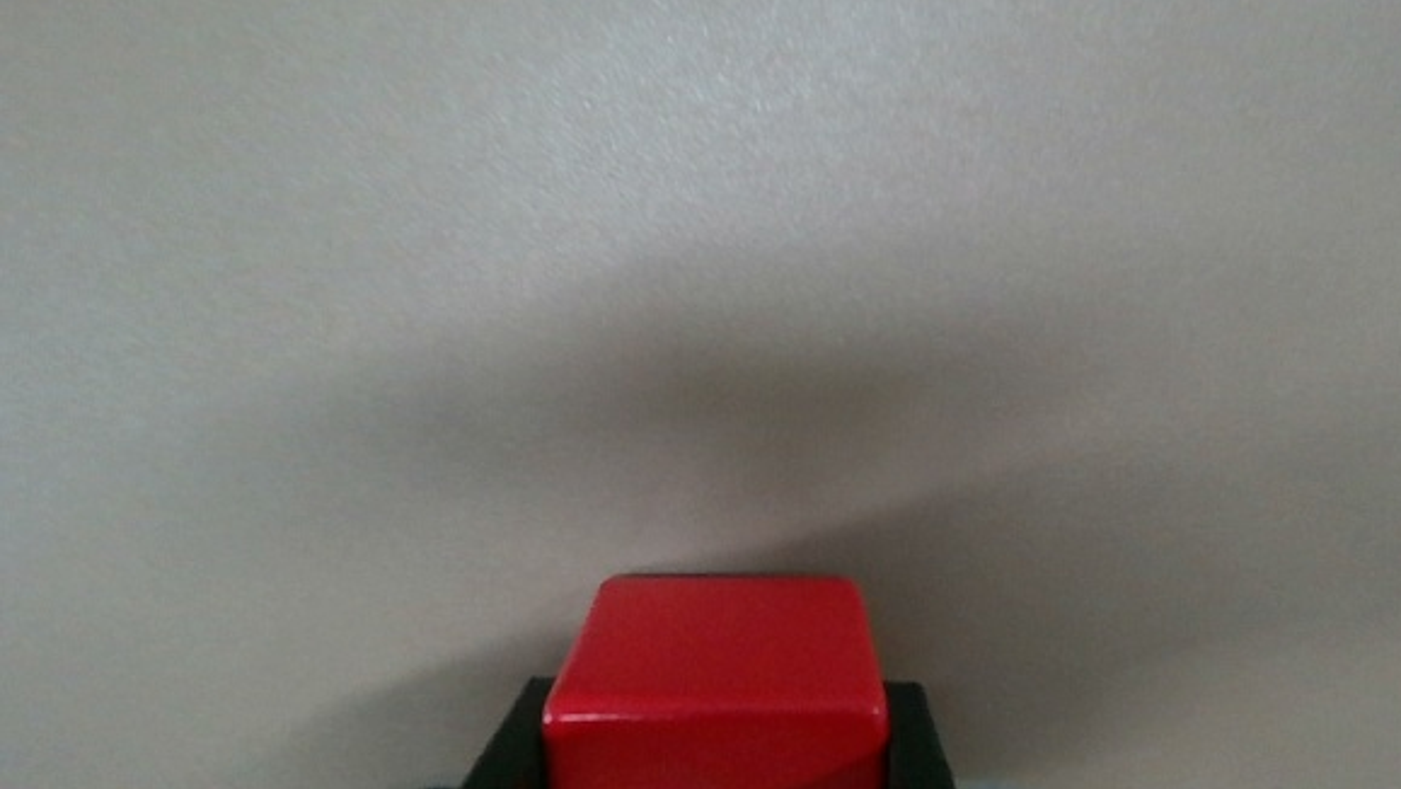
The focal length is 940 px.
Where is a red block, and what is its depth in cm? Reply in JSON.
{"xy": [717, 705], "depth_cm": 13.1}
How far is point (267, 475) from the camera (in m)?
0.177
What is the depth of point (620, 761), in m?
0.131
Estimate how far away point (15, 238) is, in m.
0.170
